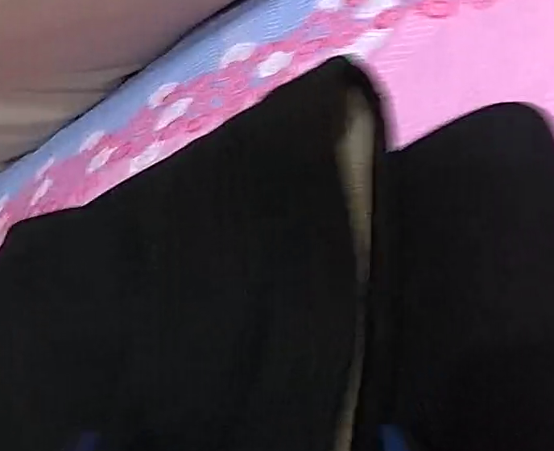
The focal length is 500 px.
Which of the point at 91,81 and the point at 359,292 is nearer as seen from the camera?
the point at 359,292

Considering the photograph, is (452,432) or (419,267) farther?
(419,267)

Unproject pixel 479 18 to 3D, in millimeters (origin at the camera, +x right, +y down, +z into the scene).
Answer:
(115, -121, 251)

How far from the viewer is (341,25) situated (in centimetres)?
32.8

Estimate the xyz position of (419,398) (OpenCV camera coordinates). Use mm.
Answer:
(40, 46, 127)

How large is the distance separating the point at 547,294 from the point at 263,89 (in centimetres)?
24.1

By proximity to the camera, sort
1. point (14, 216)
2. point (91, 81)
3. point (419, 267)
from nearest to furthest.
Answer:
point (419, 267), point (14, 216), point (91, 81)

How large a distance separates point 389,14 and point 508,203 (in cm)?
20.2

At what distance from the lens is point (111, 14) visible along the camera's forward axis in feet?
1.440

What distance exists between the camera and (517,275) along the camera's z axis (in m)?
0.133

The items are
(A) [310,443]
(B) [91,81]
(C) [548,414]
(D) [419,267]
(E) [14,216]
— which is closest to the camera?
(C) [548,414]

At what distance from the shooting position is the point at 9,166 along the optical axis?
0.650m

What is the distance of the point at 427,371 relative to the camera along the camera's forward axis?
0.131 meters

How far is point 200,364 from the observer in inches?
6.58

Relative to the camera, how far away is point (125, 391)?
17.6 cm

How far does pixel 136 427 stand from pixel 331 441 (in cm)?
7.5

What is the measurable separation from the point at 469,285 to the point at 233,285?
0.085 metres

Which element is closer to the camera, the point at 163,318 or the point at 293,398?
the point at 293,398

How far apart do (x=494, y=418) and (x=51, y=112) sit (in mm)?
603

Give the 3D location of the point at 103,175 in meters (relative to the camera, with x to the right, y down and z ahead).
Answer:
(-0.137, -0.043, 0.380)

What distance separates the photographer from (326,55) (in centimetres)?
30.8

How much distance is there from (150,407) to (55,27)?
0.416 meters

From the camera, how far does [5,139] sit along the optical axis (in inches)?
23.59
